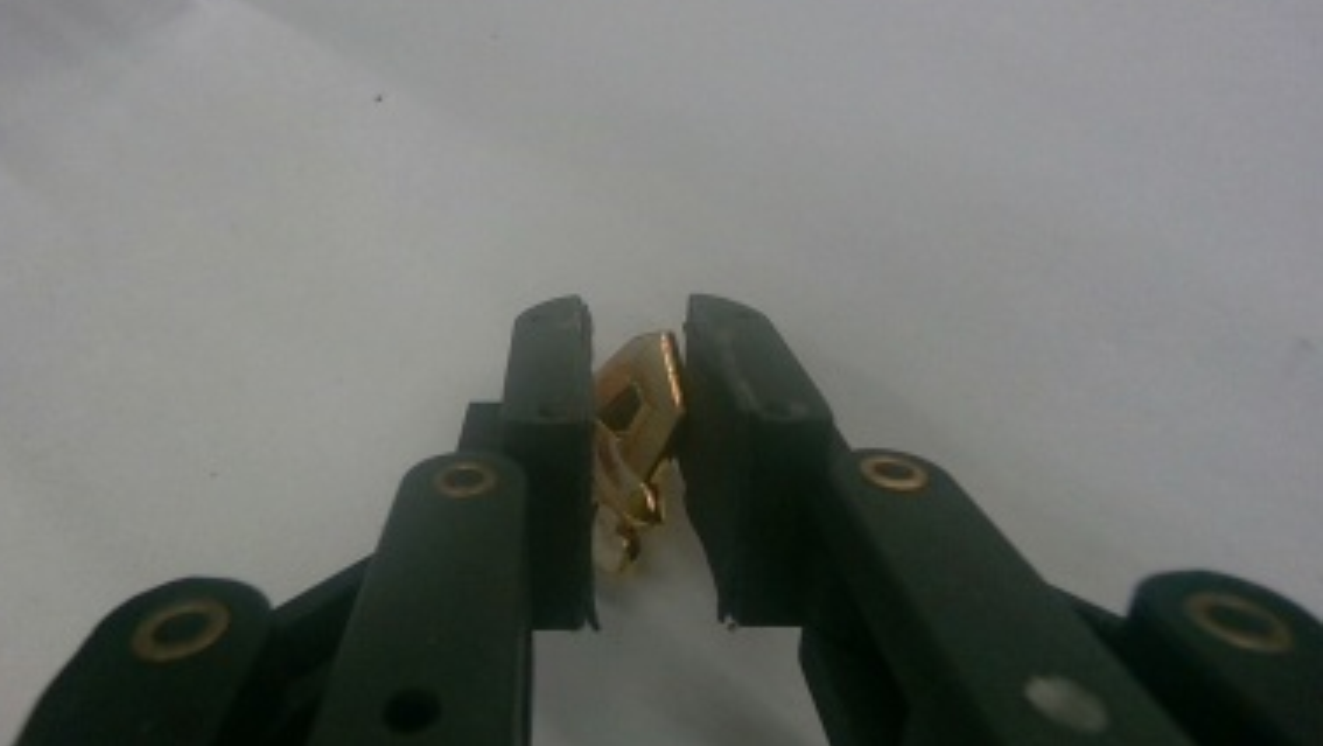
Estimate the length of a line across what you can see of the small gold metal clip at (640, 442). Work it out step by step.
True size: about 3.0 cm
Edge pixels: (640, 337), (640, 555)
Size in pixels = 555 - 337 = 218 px
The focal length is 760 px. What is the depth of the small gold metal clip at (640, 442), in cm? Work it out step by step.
Depth = focal length * true size / size in pixels = 760 * 3.0 / 218 = 10.5 cm
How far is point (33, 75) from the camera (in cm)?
17.5
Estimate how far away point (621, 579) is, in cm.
10.7
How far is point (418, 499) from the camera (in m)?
0.070
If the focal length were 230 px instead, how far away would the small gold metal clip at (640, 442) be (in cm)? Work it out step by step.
Depth = focal length * true size / size in pixels = 230 * 3.0 / 218 = 3.2 cm
